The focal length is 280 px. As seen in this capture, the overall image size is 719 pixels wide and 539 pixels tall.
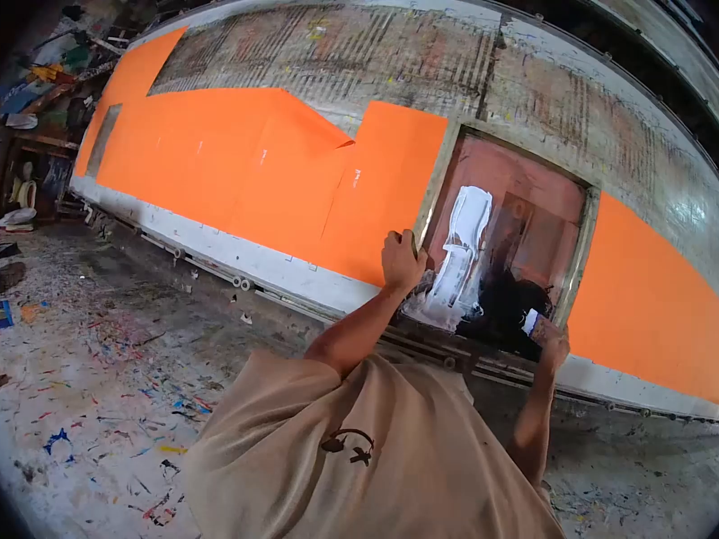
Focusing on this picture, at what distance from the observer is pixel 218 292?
1.540m

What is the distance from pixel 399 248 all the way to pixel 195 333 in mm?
1110

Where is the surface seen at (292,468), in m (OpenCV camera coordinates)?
(-0.051, 0.144, 0.159)

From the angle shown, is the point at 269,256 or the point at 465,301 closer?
the point at 465,301

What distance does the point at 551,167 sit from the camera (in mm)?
557

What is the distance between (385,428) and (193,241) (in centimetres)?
80.1

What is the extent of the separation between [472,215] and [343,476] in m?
0.614

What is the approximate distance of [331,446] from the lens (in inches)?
7.61

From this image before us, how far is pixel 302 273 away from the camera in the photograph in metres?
0.710

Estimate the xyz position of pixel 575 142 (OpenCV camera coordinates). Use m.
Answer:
(0.607, -0.370, 0.544)

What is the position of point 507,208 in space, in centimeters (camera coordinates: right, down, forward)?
(36.4, -15.5, 60.5)

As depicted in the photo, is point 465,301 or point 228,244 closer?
point 465,301

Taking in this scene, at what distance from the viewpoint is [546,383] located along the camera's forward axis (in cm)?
42.6

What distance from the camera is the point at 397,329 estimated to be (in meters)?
0.663

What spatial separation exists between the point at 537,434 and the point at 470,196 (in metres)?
0.547

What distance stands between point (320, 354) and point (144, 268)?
6.166 ft

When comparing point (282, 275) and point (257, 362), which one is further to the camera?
point (282, 275)

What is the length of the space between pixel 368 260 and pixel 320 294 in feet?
0.482

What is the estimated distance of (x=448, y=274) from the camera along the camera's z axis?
0.650 meters

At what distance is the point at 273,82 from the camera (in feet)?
2.314

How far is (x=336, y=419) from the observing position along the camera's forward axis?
236mm
